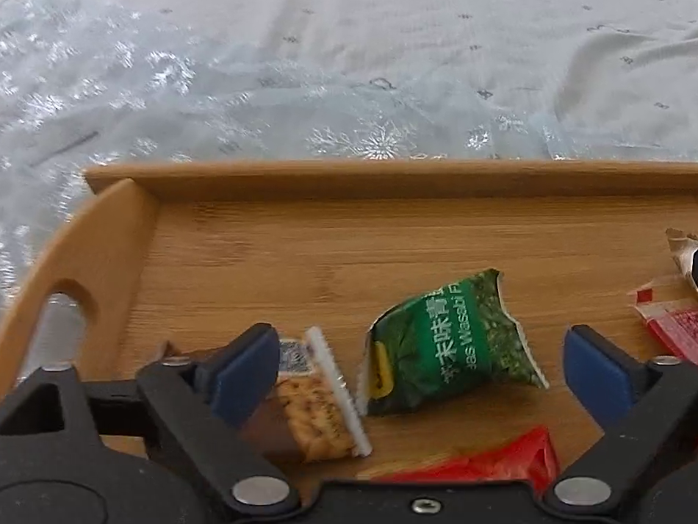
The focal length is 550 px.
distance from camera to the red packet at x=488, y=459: 14.3 cm
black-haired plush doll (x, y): no black-haired plush doll in view
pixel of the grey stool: no grey stool in view
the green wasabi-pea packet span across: 3.8 cm
